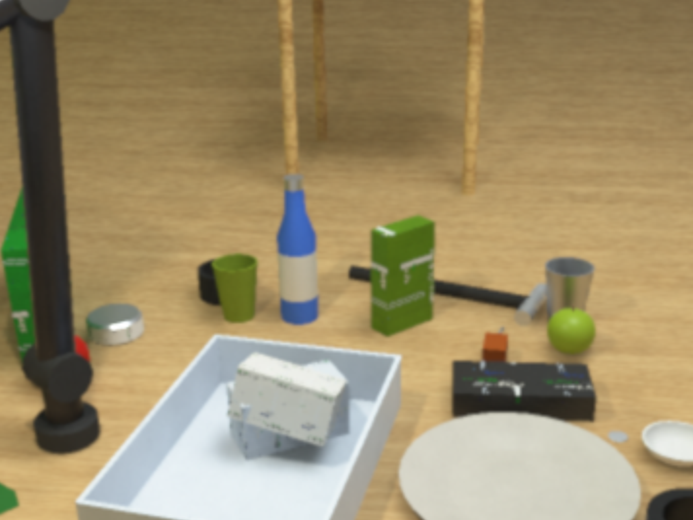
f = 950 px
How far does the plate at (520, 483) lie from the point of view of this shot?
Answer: 1.09m
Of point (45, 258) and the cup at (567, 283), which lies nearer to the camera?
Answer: point (45, 258)
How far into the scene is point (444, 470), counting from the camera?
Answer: 1.12m
